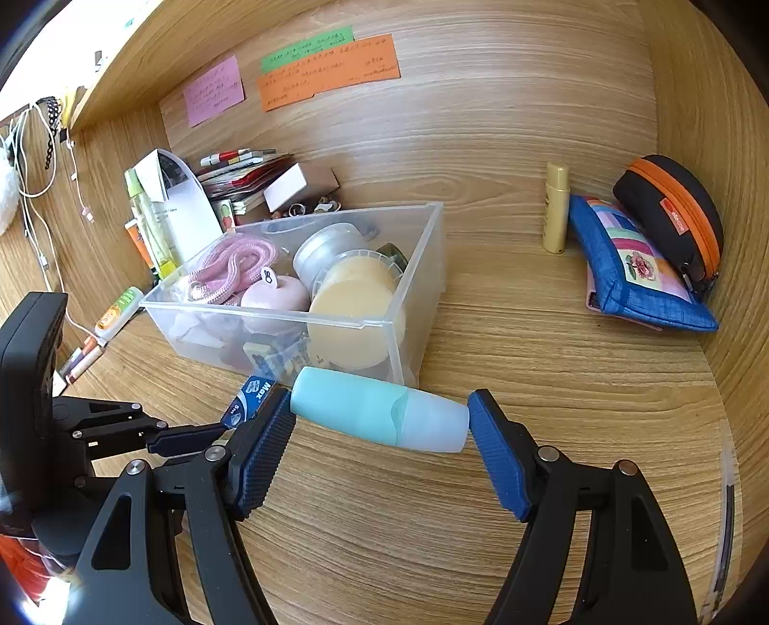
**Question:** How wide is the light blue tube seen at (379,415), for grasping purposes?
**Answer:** 2.4 cm.

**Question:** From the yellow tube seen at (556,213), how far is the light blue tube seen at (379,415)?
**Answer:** 28.4 cm.

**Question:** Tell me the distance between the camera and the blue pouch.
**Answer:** 15.4 cm.

